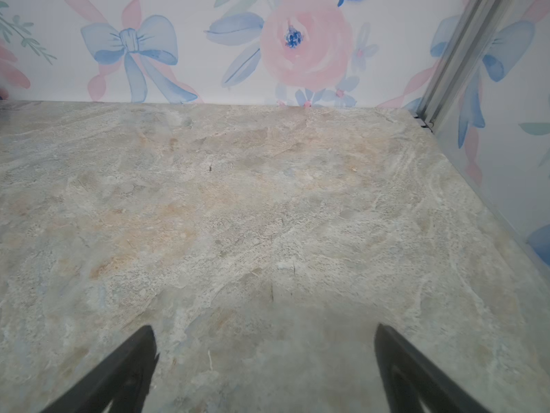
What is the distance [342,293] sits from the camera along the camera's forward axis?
189 mm

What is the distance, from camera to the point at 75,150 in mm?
290

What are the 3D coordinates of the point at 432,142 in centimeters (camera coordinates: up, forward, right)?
(8.5, 33.7, 22.4)

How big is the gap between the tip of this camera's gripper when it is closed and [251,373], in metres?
0.077

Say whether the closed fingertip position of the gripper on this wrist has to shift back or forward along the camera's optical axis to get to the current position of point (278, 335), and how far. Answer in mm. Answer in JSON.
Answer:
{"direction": "forward", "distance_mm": 71}

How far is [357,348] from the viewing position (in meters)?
0.164

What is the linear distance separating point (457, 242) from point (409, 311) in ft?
0.308

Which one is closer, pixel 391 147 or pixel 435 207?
pixel 435 207

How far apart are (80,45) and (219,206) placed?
1.175 ft

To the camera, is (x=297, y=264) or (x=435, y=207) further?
(x=435, y=207)

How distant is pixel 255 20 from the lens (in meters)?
0.340

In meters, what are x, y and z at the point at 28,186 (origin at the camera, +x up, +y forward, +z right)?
(0.022, 0.247, -0.277)

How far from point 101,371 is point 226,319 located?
109 millimetres

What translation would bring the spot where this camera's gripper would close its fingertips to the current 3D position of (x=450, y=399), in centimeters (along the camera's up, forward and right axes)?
(0.5, -3.4, 4.9)

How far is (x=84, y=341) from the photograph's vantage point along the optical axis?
15.6 centimetres

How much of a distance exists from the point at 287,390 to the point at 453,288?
0.508 feet

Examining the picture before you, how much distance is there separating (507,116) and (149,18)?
51.1 cm

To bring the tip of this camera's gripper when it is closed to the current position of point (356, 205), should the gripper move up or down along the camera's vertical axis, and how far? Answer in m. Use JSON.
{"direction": "up", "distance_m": 0.051}

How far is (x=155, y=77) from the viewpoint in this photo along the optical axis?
0.385 meters

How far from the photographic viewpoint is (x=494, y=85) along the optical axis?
33.2 centimetres

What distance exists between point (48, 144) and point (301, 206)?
1.119 feet

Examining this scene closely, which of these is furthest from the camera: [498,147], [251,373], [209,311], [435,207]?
[498,147]

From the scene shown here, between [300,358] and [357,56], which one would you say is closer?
[300,358]

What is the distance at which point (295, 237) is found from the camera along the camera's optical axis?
8.70 inches

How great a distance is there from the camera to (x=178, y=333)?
0.533 ft

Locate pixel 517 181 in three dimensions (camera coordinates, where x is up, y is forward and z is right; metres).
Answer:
(0.030, 0.303, 0.305)

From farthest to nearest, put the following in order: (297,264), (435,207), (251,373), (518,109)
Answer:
1. (518,109)
2. (435,207)
3. (297,264)
4. (251,373)
